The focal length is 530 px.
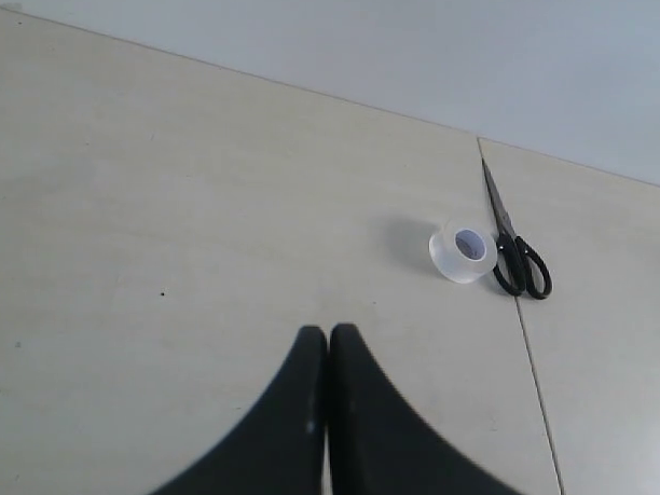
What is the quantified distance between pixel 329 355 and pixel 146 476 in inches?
14.58

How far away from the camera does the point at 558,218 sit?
2.440 ft

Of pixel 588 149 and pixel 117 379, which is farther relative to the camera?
pixel 588 149

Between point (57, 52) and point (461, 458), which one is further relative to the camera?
point (57, 52)

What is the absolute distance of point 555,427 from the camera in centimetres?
56.9

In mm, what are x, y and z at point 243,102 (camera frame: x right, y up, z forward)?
(-104, 174, 632)

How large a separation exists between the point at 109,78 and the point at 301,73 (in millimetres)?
222

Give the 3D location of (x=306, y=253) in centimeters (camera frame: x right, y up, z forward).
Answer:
(-2.4, -0.7, 56.1)

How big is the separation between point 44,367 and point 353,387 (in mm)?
405

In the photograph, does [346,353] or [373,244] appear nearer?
[346,353]

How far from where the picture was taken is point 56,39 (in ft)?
1.89

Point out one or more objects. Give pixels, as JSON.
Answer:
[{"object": "clear tape roll", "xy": [462, 251]}]

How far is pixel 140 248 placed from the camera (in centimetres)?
49.6

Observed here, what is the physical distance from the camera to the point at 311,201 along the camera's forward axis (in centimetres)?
59.7

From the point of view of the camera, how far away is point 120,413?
42.4cm

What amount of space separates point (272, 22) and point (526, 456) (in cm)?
52.8

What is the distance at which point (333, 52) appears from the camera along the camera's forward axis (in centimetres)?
62.4

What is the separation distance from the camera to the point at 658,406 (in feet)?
2.09
